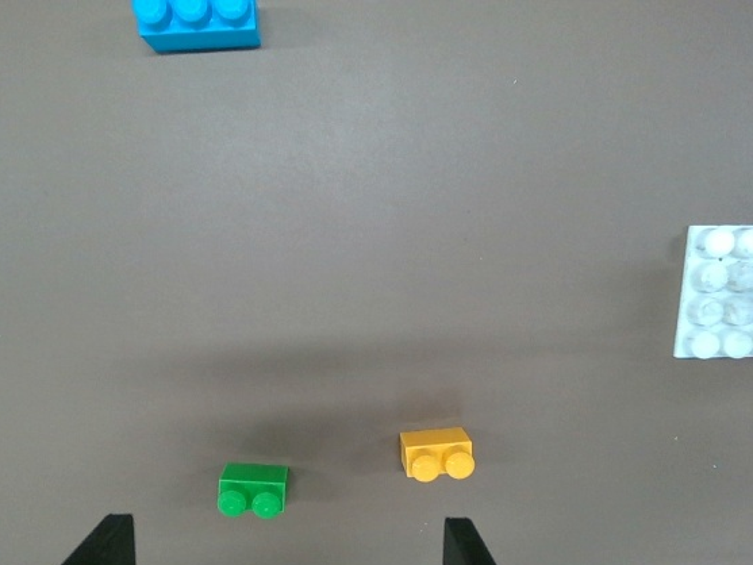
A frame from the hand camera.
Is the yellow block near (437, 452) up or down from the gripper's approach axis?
Down
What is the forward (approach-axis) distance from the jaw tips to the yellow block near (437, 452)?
12.5 inches
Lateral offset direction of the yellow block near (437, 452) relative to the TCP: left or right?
Right
